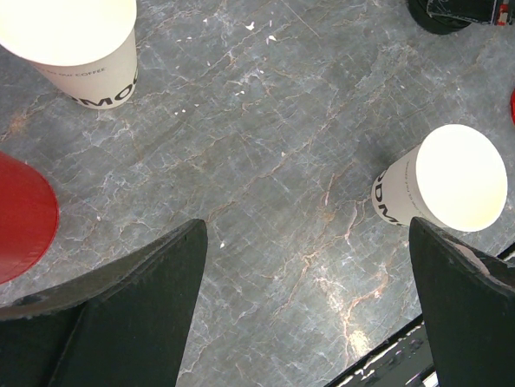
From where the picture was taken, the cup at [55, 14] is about 9.3 inches away.
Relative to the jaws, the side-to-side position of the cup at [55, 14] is 6.3 inches left.
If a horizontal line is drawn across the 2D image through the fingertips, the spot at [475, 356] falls below it.
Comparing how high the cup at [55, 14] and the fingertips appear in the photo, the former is higher.
